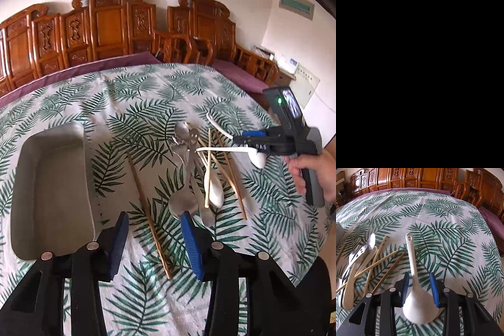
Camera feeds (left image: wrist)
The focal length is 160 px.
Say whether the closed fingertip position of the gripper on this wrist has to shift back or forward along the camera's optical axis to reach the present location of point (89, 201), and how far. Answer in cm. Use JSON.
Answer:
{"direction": "forward", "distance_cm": 2.6}

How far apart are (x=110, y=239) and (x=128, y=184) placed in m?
0.155

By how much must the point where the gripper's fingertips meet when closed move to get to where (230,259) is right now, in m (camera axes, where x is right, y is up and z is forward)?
(0.043, -0.003, -0.063)

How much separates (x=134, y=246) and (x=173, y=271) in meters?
0.061

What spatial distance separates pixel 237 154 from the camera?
1.004 feet

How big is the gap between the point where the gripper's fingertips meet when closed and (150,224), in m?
0.082

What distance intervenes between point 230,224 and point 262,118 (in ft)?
1.245

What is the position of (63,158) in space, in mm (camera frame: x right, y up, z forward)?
(-185, 19, 239)

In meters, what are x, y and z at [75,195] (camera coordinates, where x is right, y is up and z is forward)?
(-0.139, -0.041, 0.208)

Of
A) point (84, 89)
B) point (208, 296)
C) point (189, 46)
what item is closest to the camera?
point (208, 296)

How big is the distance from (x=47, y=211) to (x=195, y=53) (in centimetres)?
83.2

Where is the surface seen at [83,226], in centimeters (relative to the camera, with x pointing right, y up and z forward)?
(-11.4, -8.0, 18.5)

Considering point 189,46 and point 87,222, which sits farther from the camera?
point 189,46

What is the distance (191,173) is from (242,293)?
0.210m

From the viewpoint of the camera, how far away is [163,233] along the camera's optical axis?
7.85 inches

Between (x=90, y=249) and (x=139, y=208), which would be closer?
(x=90, y=249)

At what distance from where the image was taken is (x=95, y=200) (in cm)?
19.1

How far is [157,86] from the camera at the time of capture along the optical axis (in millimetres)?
427

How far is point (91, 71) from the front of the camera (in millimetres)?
727

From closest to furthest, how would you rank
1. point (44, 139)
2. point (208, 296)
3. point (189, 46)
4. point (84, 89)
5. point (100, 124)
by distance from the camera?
point (208, 296) < point (44, 139) < point (100, 124) < point (84, 89) < point (189, 46)

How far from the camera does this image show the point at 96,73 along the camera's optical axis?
0.457 meters

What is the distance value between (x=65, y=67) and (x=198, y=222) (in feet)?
4.190

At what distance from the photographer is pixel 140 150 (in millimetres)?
275

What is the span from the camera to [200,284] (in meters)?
0.162

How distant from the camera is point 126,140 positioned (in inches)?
11.28

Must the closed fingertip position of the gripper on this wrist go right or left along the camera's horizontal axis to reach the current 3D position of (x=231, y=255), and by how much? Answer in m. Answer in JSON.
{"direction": "right", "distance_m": 0.044}
